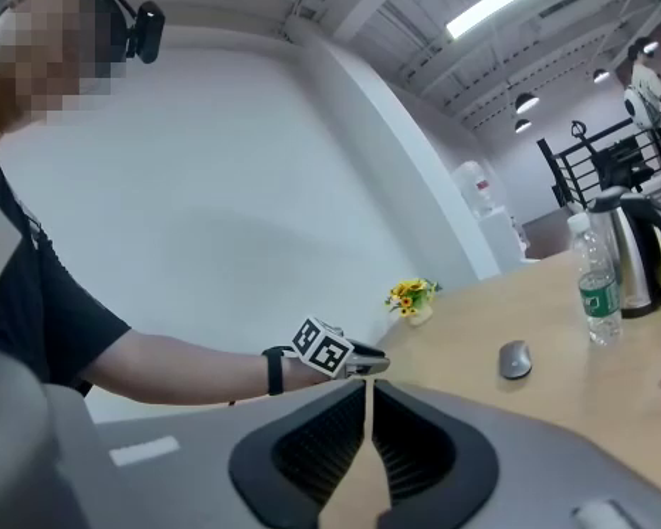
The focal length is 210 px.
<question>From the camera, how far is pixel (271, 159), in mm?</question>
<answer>About 860 millimetres</answer>
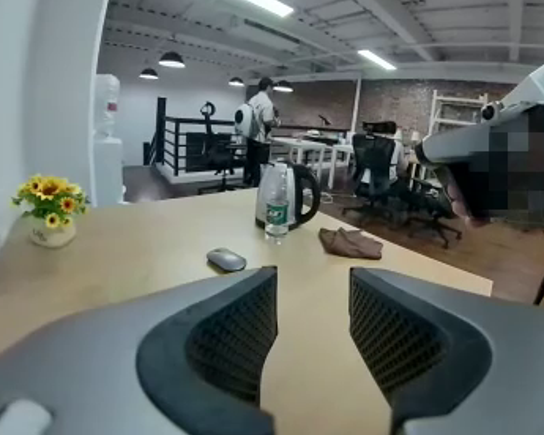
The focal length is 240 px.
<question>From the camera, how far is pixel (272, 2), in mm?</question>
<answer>About 1814 millimetres</answer>
